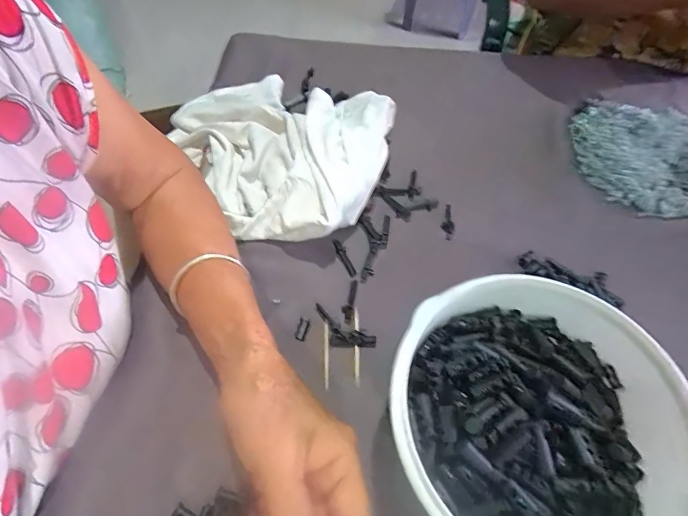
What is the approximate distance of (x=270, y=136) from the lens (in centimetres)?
37.7

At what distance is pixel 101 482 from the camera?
25.2 centimetres

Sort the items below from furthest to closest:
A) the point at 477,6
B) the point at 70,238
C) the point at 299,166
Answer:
the point at 477,6, the point at 299,166, the point at 70,238

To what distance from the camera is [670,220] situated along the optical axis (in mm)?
377

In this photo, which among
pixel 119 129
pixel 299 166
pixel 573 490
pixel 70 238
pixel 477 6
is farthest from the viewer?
pixel 477 6

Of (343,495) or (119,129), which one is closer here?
(343,495)

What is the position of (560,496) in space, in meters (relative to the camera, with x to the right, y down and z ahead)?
(0.115, 0.127, 0.216)

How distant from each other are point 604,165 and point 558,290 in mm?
219

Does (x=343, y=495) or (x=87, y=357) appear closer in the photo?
(x=343, y=495)

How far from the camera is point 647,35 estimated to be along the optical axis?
461mm

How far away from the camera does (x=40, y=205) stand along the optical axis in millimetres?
220

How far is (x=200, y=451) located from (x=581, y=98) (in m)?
0.520

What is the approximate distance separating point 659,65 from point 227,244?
0.545 m

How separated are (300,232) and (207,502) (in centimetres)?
20.3

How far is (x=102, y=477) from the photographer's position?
9.96 inches

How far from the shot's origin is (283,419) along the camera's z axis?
0.225m

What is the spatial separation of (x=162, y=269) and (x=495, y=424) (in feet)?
0.816

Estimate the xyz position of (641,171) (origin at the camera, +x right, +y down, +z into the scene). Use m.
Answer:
(0.286, -0.083, 0.392)

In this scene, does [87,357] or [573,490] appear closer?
[573,490]

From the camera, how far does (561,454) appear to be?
0.728 feet

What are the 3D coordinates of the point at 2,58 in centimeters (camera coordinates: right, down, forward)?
(-15.6, -9.2, 18.7)

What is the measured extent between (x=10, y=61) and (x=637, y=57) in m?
0.610

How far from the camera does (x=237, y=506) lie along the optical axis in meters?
0.252
